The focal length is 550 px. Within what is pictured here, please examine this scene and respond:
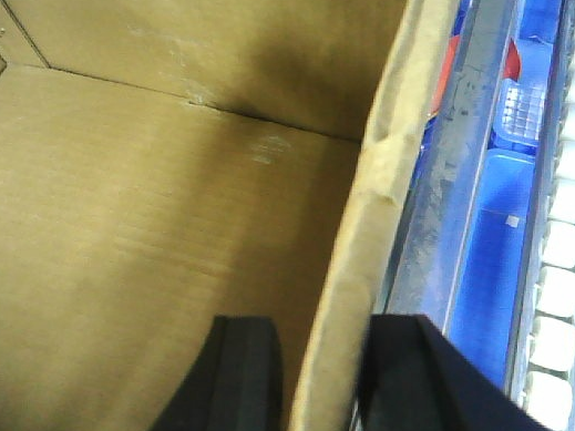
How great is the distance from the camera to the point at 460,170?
0.362m

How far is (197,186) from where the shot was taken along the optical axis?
0.333m

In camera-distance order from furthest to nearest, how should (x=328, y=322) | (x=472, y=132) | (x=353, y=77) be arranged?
(x=472, y=132) → (x=353, y=77) → (x=328, y=322)

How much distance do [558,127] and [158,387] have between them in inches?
13.64

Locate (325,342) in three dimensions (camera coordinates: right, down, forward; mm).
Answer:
(7, 23, 100)

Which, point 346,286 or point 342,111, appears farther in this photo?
point 342,111

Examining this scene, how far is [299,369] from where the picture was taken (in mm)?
281

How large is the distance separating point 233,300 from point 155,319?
42 millimetres

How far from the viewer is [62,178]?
13.55 inches

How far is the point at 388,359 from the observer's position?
0.312 feet

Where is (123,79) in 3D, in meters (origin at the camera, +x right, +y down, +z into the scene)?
(-0.108, -0.090, 0.367)

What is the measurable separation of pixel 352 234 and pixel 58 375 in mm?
240

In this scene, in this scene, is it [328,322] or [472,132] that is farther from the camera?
[472,132]

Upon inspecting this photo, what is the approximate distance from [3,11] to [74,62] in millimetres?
49

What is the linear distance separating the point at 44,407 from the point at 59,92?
0.667 feet

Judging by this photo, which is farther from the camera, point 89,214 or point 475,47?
point 475,47

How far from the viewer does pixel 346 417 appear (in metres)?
0.098

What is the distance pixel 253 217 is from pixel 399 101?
21.3 cm

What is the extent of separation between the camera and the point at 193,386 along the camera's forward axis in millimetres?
87

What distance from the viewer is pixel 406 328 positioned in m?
0.102

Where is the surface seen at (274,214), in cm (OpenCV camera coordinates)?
(-0.8, -0.1, 32.2)

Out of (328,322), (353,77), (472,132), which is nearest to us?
(328,322)

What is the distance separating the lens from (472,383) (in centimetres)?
8.3
